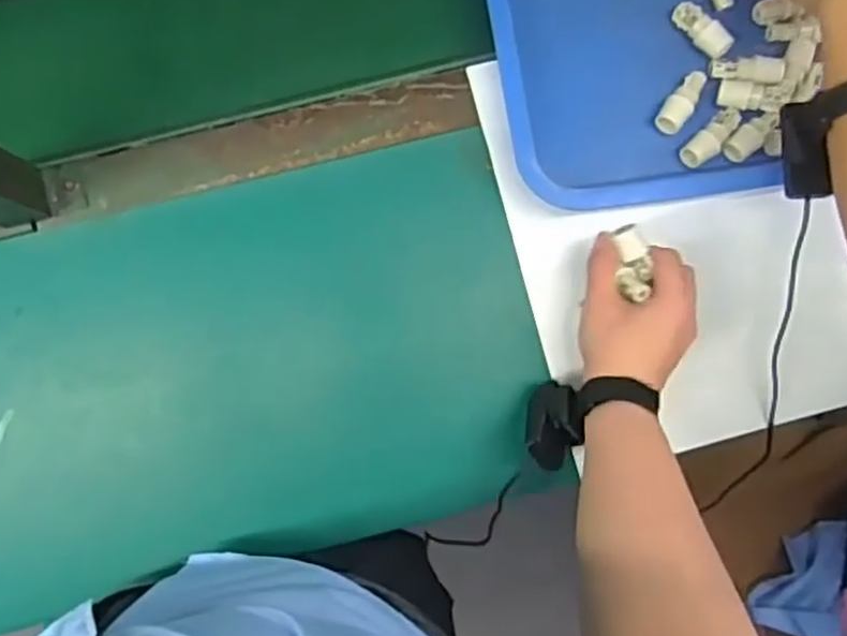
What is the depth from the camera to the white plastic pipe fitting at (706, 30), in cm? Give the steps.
Edges: (676, 5), (727, 53)
Physical size across the line of sight ≈ 5.7 cm
Size in the image = √((727 − 676)² + (53 − 5)²) = 70 px
Focal length ≈ 750 px
Distance from the camera = focal length × physical size / size in the image = 750 × 5.7 / 70 = 61.1 cm
